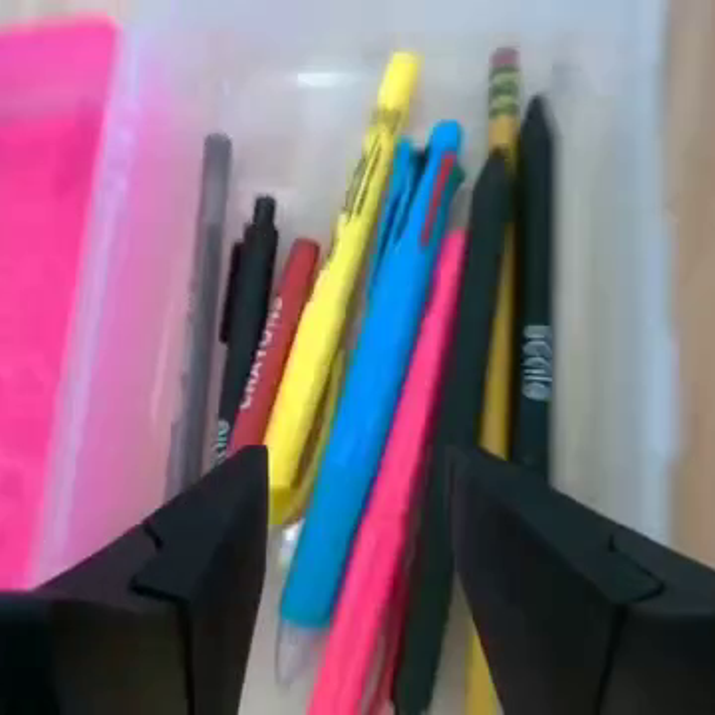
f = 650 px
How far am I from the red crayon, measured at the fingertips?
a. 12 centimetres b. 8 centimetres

b. 8 centimetres

